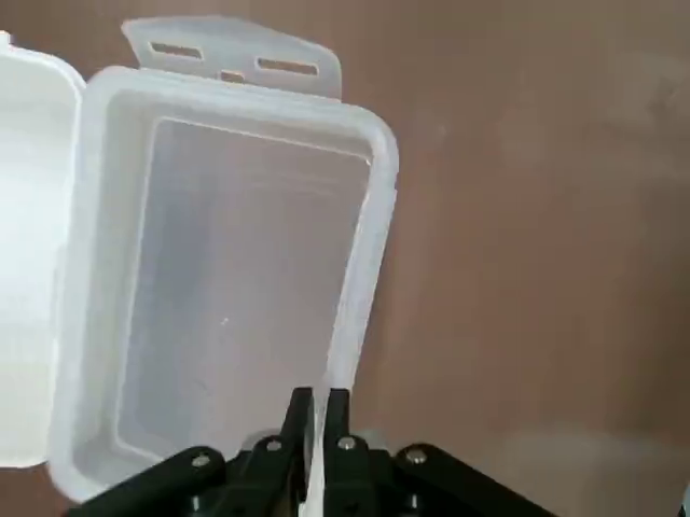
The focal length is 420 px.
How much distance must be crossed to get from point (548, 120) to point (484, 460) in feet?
1.034

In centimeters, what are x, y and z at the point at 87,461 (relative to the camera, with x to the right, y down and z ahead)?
(-15.5, 12.1, 24.8)

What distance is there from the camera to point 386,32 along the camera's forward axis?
1.022 ft

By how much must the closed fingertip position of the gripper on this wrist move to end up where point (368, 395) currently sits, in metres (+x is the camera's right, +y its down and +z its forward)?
(0.028, 0.065, 0.213)

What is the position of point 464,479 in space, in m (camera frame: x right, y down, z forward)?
(0.026, 0.049, 0.092)

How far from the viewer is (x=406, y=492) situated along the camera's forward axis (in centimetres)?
9.8

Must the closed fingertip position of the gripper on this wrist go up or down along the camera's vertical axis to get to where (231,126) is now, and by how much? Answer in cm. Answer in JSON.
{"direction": "up", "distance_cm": 12.8}

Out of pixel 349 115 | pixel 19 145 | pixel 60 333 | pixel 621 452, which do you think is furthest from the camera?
pixel 621 452

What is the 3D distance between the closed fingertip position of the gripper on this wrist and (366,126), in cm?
11.1

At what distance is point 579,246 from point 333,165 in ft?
0.777

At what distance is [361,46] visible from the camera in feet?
1.021

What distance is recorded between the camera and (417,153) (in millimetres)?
332

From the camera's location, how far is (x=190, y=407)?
0.304m

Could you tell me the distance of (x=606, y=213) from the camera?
1.191ft

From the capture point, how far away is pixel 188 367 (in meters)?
0.302

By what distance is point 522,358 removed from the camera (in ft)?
1.251

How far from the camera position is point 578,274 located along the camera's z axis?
37.2 centimetres

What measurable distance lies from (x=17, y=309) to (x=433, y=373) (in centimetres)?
33.8

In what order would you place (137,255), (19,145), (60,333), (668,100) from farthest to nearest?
(668,100), (19,145), (137,255), (60,333)

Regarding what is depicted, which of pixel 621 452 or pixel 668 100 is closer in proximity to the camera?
pixel 668 100

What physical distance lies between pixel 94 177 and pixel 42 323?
0.180 m

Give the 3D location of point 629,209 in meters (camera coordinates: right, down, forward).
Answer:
(0.249, -0.045, 0.364)

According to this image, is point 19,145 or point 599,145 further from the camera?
point 599,145

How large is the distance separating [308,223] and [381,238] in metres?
0.130

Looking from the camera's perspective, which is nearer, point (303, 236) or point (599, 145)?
point (303, 236)

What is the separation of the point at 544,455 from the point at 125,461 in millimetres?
369

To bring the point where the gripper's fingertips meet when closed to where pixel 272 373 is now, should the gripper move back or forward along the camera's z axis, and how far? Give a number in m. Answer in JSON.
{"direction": "forward", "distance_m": 0.152}
